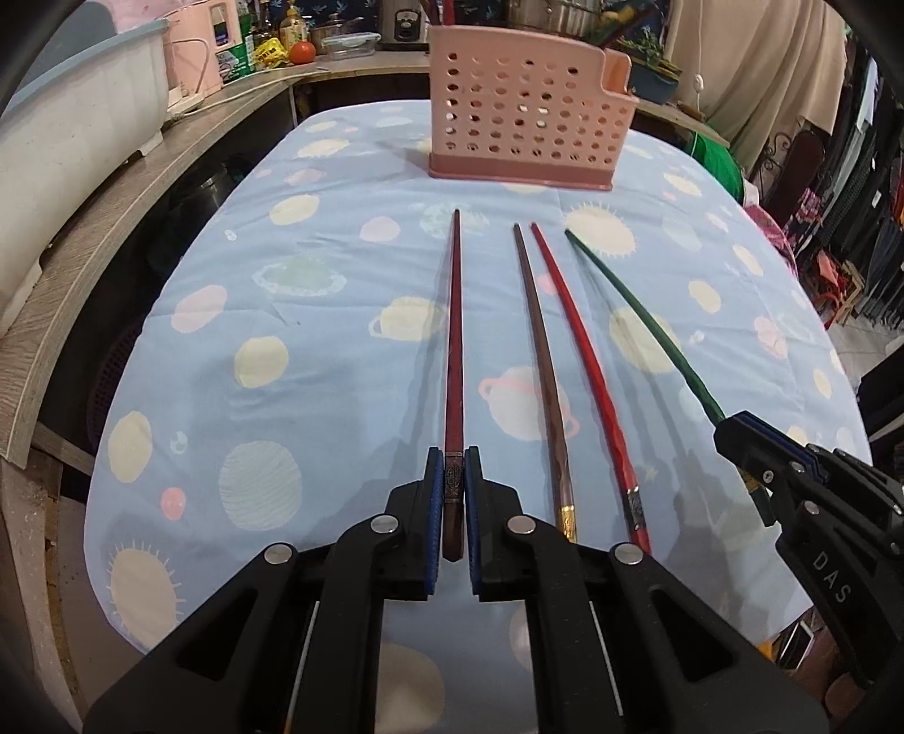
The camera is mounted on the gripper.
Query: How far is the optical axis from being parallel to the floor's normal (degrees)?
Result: 31 degrees
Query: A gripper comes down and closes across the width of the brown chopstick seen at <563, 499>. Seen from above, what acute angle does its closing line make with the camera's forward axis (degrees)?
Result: 86 degrees
